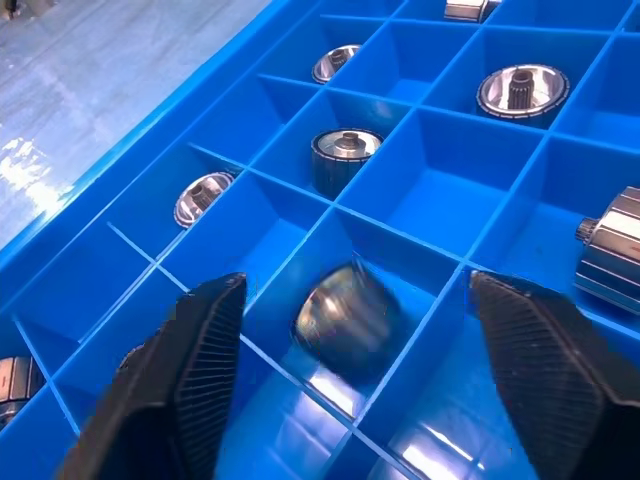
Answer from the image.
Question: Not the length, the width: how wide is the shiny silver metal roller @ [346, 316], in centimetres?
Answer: About 3.4 centimetres.

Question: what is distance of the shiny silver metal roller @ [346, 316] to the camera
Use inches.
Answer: The shiny silver metal roller @ [346, 316] sits about 5.2 inches away.

